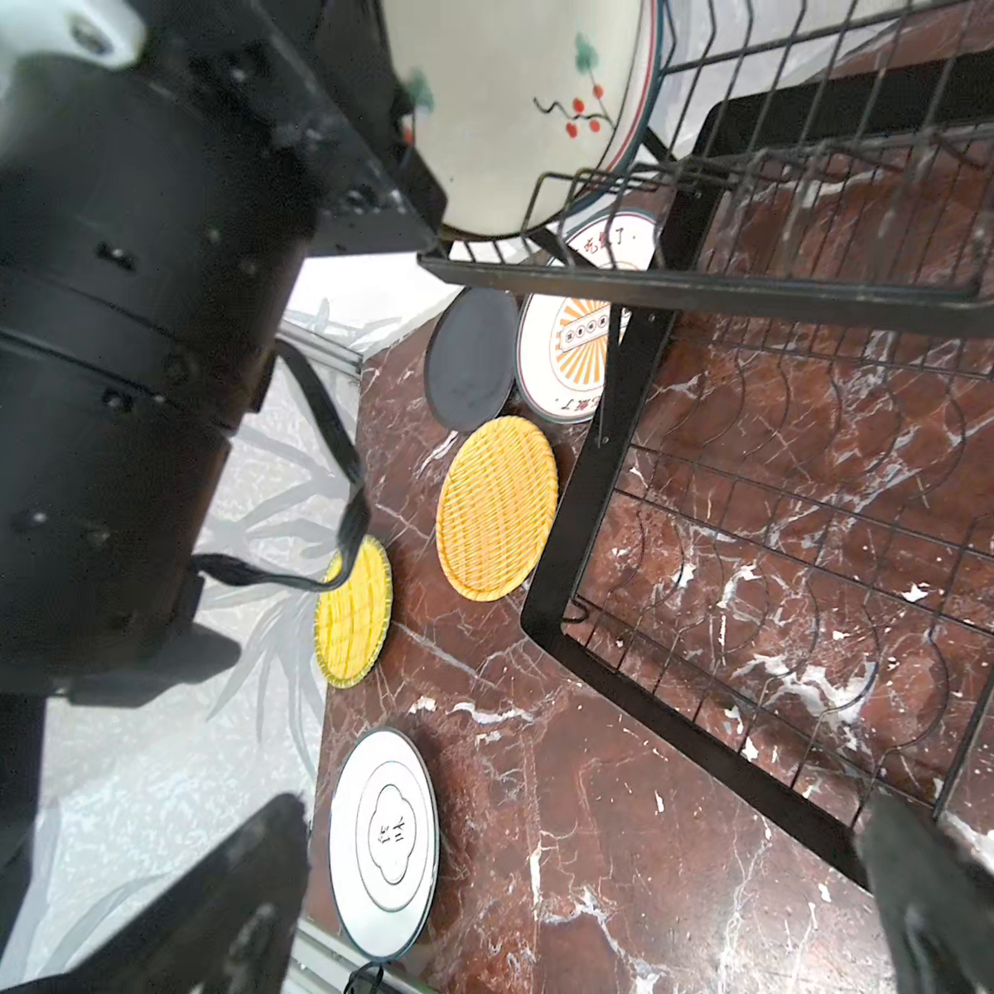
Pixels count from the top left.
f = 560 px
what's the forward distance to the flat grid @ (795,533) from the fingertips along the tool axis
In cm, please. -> 28 cm
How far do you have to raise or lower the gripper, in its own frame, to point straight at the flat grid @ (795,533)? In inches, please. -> down: 4 in
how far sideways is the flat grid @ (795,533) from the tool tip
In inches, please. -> right: 6 in
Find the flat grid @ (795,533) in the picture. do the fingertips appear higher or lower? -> lower
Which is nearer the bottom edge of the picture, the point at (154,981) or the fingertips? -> the point at (154,981)
